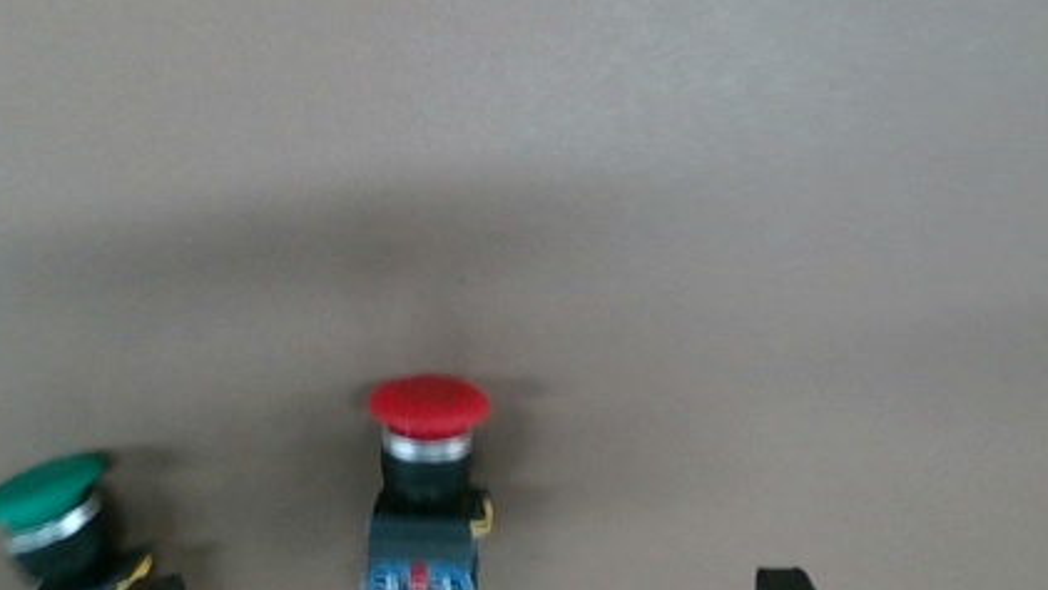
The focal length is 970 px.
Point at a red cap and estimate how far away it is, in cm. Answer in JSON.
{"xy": [421, 407], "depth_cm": 30.5}
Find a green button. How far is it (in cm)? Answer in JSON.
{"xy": [36, 496], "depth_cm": 30.1}
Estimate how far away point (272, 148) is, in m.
0.317
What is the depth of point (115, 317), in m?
0.322
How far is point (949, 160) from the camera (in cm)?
31.9
